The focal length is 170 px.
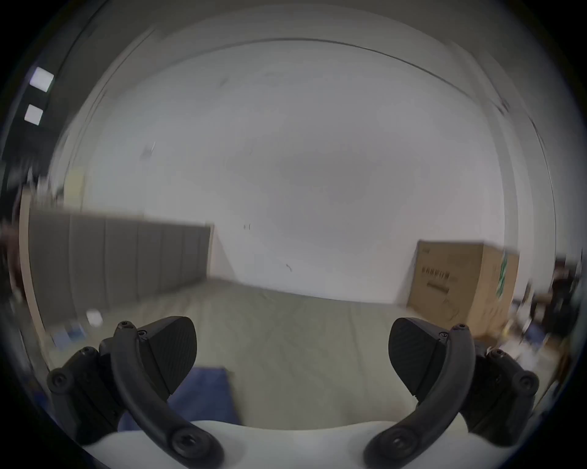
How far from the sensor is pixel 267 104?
119.8cm

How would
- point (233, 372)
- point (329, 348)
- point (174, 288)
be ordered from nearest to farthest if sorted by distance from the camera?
1. point (233, 372)
2. point (329, 348)
3. point (174, 288)

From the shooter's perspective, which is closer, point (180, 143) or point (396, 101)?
point (396, 101)

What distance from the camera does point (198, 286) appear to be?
92.9 centimetres

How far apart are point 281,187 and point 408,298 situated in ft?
4.119

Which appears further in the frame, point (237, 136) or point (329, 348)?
point (237, 136)

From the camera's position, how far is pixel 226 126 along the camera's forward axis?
4.029ft

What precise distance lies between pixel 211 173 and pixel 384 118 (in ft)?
4.911

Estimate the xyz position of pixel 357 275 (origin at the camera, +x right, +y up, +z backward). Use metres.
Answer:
(0.438, -0.274, -1.120)

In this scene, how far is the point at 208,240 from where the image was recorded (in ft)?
3.747

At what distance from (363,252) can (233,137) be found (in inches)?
52.46

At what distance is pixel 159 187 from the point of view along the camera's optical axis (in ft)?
4.180

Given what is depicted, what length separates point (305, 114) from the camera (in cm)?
116.7

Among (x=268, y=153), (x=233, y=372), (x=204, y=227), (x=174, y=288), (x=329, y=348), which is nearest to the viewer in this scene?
(x=233, y=372)

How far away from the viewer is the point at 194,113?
1265 millimetres

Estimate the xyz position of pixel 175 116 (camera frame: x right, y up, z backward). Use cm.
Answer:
(-127.4, 128.0, -128.7)

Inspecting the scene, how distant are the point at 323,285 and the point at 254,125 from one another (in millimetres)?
1334

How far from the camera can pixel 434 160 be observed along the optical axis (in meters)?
1.049

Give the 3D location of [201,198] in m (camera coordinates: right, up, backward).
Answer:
(-0.732, 0.295, -1.233)

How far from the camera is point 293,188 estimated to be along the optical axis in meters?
1.169

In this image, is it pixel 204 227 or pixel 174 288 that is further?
pixel 204 227

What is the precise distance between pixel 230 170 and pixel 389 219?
1.221 meters

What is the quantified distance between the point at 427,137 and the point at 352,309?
5.033 ft
